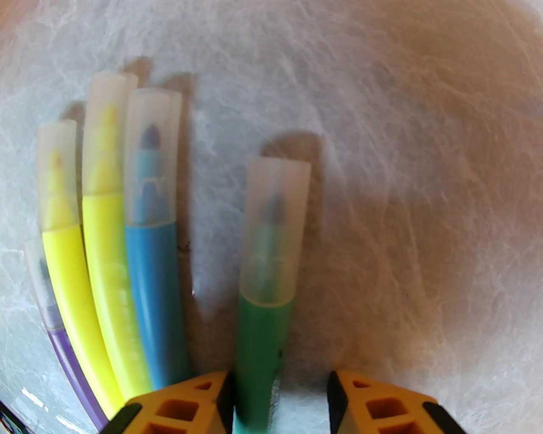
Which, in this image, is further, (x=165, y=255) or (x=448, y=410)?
(x=448, y=410)

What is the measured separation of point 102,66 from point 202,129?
0.157 feet

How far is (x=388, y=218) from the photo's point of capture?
0.251ft

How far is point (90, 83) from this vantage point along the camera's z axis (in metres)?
0.070

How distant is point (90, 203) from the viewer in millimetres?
66

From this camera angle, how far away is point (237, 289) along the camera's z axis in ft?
0.273

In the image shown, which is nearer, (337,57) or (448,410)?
(337,57)

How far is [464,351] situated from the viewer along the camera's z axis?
87mm

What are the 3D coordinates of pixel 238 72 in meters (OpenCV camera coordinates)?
(-0.010, -0.045, 0.069)

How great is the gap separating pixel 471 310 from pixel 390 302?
0.120 ft

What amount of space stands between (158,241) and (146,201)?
11mm

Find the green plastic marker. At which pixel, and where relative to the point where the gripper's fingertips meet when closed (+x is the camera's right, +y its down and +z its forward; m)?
(263, 339), offset (-0.005, -0.020, -0.016)

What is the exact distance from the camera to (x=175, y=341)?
0.255 feet

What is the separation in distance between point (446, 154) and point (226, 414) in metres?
0.106

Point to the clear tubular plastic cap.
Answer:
(275, 229)

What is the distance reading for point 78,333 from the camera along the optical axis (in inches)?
3.00

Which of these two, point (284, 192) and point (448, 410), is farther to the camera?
point (448, 410)

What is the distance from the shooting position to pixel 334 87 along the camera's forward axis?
6.9cm

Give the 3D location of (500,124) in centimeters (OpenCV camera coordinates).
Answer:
(7.7, -3.8, 6.7)
